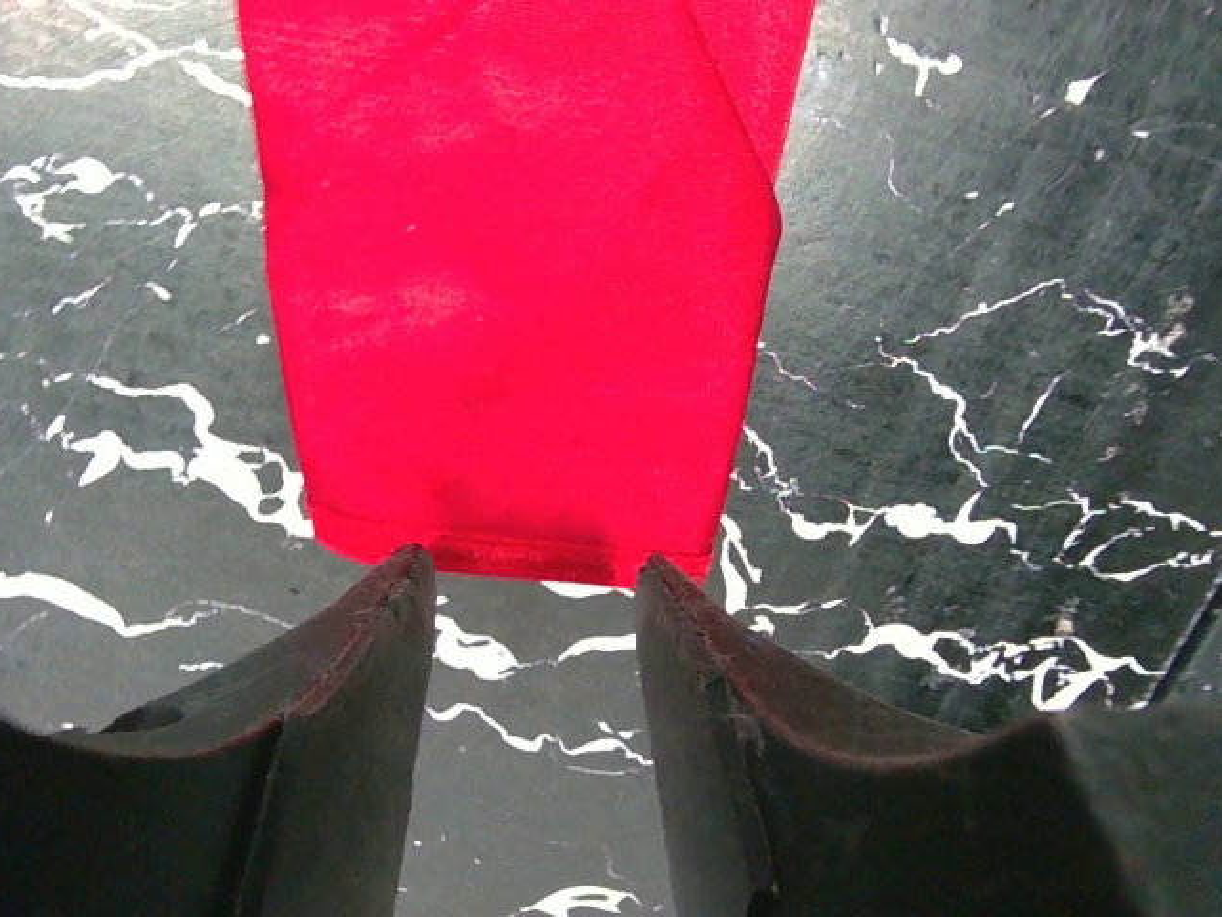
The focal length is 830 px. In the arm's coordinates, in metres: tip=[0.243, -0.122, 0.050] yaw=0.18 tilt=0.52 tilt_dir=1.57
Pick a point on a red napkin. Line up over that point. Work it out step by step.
Red napkin: pixel (522, 148)
Where the gripper would land: (518, 502)
Offset right in the picture ~ 0.001 m
Offset up in the picture ~ 0.071 m
Picture right, in the arm's axes = (cos(yaw), sin(yaw)) = (cos(0.18), sin(0.18)) = (0.984, 0.179)
Picture up, in the arm's axes = (-sin(yaw), cos(yaw)) = (-0.179, 0.984)
Move = offset right * picture right + offset up * picture up = 0.001 * (0.984, 0.179) + 0.071 * (-0.179, 0.984) = (-0.012, 0.070) m
Goal = tip + move = (0.243, -0.122) + (-0.012, 0.070) = (0.231, -0.052) m
Length of the move = sqrt((-0.012)**2 + 0.070**2) = 0.071 m
Lined up to begin with (within 0.02 m)? 0.071 >= 0.02, so no
